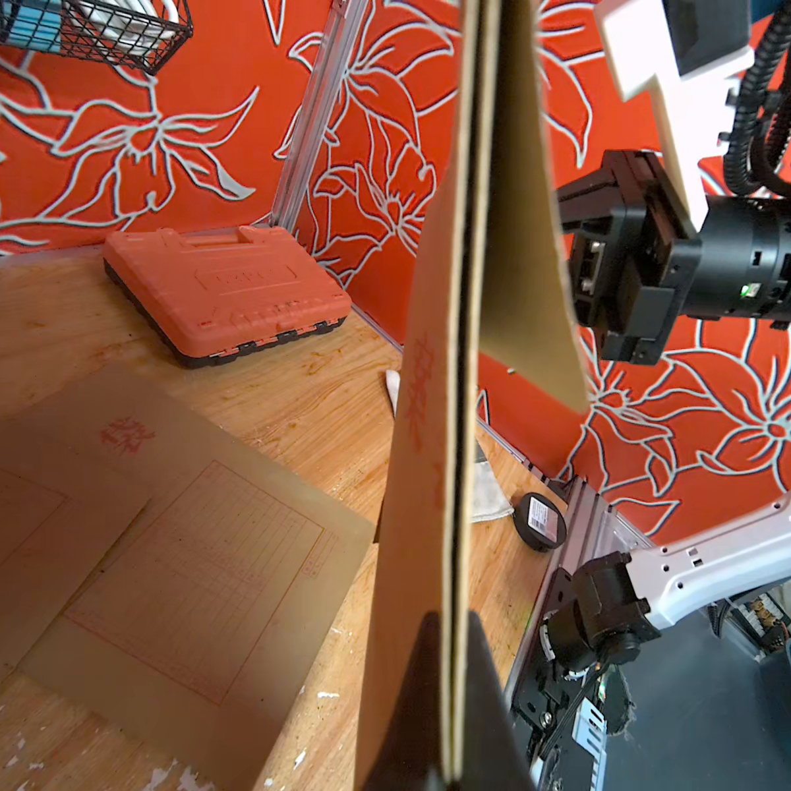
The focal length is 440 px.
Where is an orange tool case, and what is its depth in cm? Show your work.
Pixel: (234, 294)
Opposite edges: (132, 301), (340, 287)
Apparent span = √((340 - 132)² + (301 - 287)²) = 208 px
True span ≈ 27.3 cm
Depth = focal length · true span / apparent span = 440 · 27.3 / 208 = 57.8 cm
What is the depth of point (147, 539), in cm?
39.2
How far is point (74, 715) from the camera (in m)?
0.303
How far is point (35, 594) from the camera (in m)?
0.329
